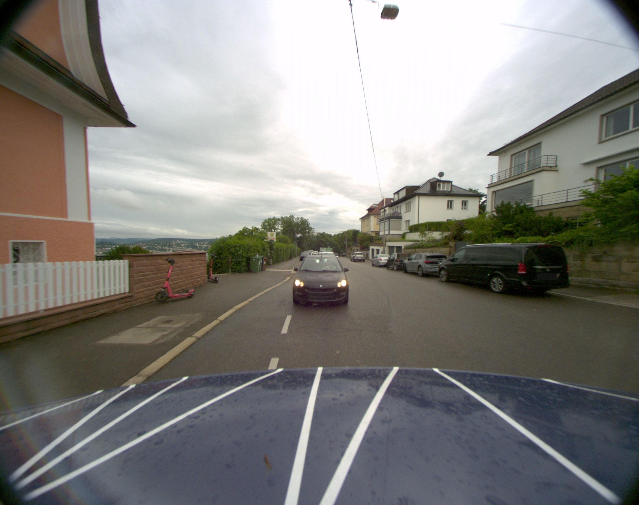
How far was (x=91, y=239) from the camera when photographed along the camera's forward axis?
655 centimetres

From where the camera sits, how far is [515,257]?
785 centimetres

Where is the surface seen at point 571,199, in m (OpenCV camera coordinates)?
(16.91, -3.76, 15.15)

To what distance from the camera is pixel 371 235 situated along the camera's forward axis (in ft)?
169

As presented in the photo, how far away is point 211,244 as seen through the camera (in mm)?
15027

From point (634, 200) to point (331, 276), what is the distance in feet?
33.5

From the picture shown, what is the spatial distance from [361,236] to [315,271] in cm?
4511

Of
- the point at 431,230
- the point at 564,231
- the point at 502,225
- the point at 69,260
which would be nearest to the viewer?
the point at 69,260

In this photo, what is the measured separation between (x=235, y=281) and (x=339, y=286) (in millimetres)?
6749

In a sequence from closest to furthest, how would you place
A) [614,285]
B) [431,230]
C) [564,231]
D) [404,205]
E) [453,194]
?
[614,285] < [564,231] < [431,230] < [453,194] < [404,205]

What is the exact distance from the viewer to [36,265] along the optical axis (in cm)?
534

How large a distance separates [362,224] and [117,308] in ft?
233

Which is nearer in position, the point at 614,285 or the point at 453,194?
the point at 614,285

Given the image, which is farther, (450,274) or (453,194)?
(453,194)

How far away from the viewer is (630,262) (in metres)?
8.05

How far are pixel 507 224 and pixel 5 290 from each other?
2133cm

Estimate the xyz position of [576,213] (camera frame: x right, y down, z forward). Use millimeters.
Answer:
(14396, -2353, 12624)

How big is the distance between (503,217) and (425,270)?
7.34 meters

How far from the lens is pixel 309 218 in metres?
75.6

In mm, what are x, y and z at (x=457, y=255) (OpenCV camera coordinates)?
(6652, 17, 10883)

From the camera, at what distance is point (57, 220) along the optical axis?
5762 millimetres

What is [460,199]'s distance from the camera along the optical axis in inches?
1472

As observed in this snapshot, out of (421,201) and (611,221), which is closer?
(611,221)
